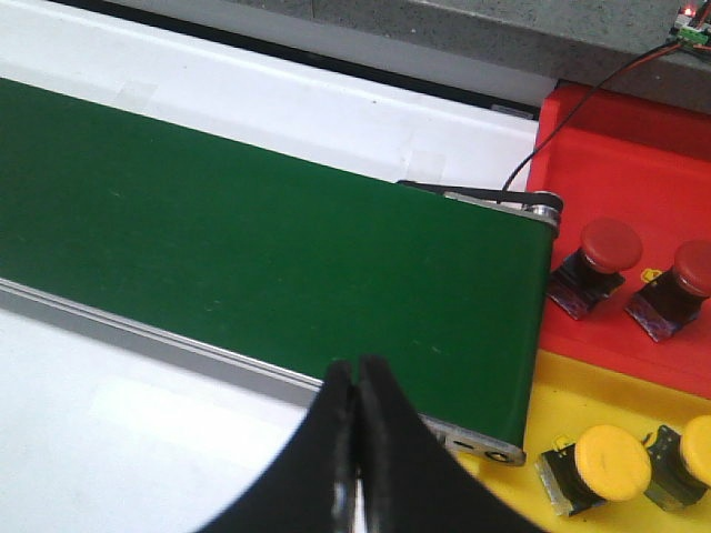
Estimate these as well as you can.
Measured from the gripper's fingertips, the farther of the yellow button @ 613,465 and the yellow tray @ 576,394 is the yellow tray.
Along the camera's depth axis, the red tray @ 630,161 relative to the yellow button is farther.
Along the image's vertical axis, the red tray @ 630,161 is displaced from the yellow tray @ 576,394 in this direction: up.
To avoid the red tray @ 630,161, the gripper should sidestep left.
